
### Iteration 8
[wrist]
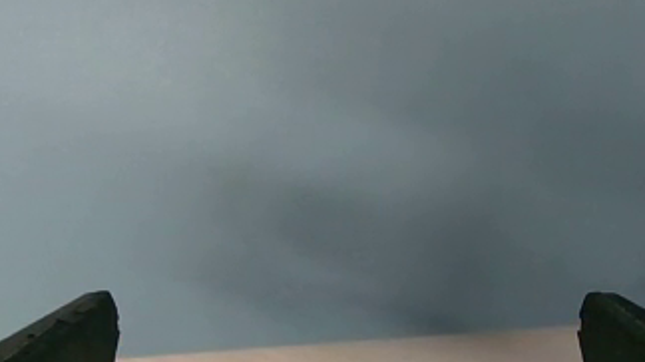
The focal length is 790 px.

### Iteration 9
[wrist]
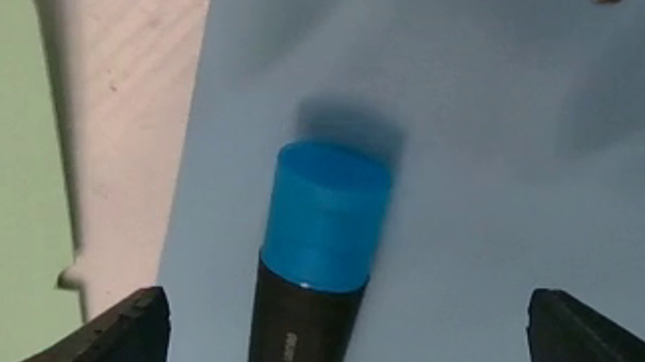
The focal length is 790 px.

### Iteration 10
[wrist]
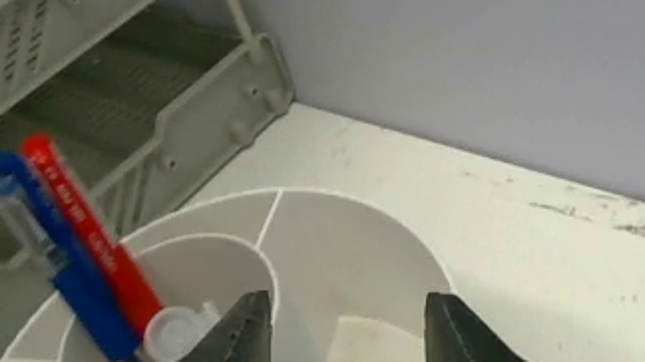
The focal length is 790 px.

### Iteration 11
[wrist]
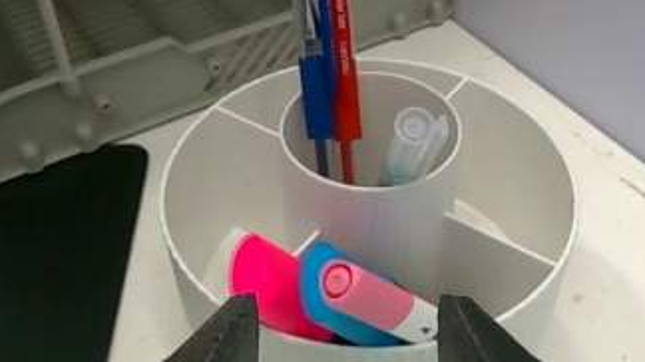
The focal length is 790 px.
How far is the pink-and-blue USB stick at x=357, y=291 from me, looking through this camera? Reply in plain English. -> From the viewpoint of this photo, the pink-and-blue USB stick at x=357, y=291 is 0.212 meters away.
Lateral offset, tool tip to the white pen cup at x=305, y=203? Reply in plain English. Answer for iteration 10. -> For the fingers to line up with the white pen cup at x=305, y=203, the hand should shift 0.014 meters left.
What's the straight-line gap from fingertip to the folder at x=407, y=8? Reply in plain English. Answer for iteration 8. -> The folder at x=407, y=8 lies roughly 0.066 meters from the fingertips.
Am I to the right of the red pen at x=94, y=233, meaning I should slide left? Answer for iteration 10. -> Yep.
